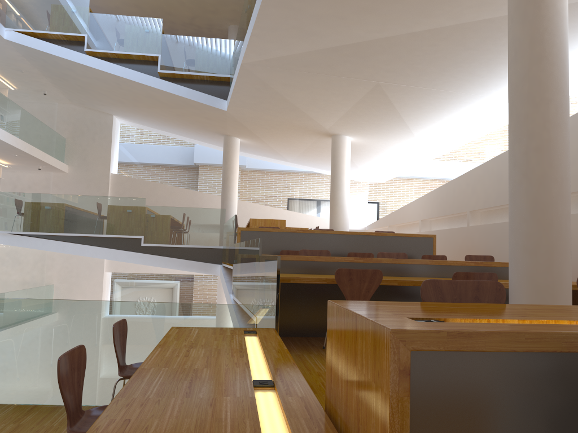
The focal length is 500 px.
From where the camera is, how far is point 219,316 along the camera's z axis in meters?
3.76

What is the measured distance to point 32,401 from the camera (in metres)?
3.66

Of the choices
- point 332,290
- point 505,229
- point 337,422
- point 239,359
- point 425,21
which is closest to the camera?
point 337,422

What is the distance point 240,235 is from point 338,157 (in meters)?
3.97

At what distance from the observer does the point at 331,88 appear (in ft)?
25.9

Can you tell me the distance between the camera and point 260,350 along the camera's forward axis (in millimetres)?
2975

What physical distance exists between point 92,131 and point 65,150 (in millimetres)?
921

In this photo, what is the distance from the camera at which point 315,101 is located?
868 cm

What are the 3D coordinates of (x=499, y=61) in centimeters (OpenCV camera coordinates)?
(265, -194, 628)

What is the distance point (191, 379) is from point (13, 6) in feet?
34.9

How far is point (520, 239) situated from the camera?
3727 mm

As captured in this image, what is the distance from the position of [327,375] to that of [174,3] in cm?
1246

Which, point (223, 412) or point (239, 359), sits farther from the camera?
point (239, 359)

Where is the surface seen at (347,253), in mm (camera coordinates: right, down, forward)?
(844, 537, 7160)

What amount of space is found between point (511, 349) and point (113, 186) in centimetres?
1435

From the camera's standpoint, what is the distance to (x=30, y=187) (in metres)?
14.1

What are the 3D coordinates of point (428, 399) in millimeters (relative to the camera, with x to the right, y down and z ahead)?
(326, 427, 1168)

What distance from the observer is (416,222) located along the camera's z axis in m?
11.5

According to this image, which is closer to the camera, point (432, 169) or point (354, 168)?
point (432, 169)

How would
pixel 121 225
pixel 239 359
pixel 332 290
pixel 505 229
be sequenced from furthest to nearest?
1. pixel 121 225
2. pixel 505 229
3. pixel 332 290
4. pixel 239 359

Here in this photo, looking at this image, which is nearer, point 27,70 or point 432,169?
point 432,169

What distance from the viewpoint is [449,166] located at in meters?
9.70

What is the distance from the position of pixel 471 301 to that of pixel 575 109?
5104 mm
